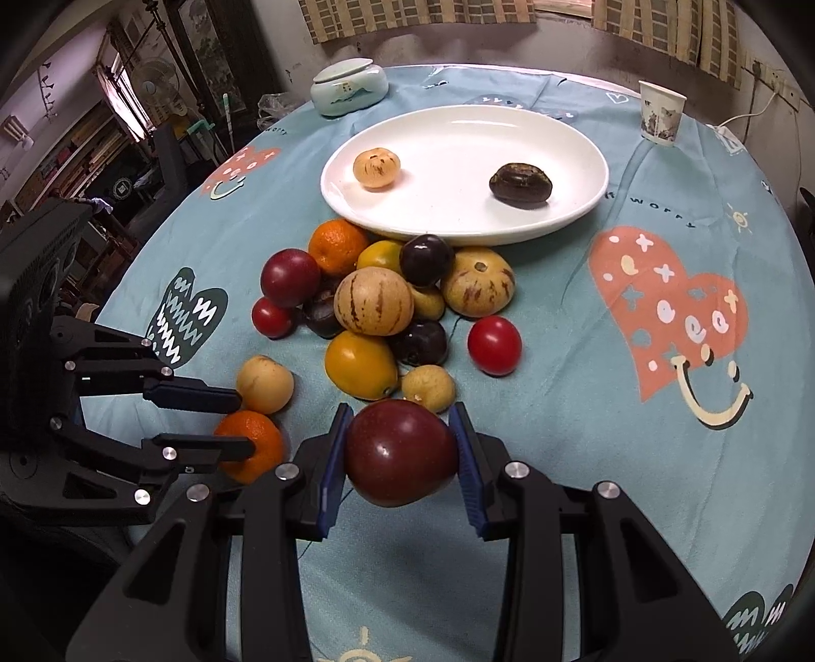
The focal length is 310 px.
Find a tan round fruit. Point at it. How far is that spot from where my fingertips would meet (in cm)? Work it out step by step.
Where the fingertips would meet: at (406, 419), depth ≈ 12.9 cm
Tan round fruit: at (372, 300), depth ≈ 15.2 cm
Forward = object depth − fingertip depth = 15.2 − 12.9 = 2.3 cm
Right of the fingertips ≈ -1.7 cm
Down from the fingertips ≈ -5.3 cm
Total distance = √(forward² + right² + down²) = √(2.3² + (-1.7)² + (-5.3)²) = 6.0 cm
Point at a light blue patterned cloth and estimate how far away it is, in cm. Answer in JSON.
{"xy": [406, 582], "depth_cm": 12.3}
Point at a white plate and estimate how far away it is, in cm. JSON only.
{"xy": [451, 150], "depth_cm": 28.6}
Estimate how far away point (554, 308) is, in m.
0.181
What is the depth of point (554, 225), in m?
0.169
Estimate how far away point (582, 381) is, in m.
0.157
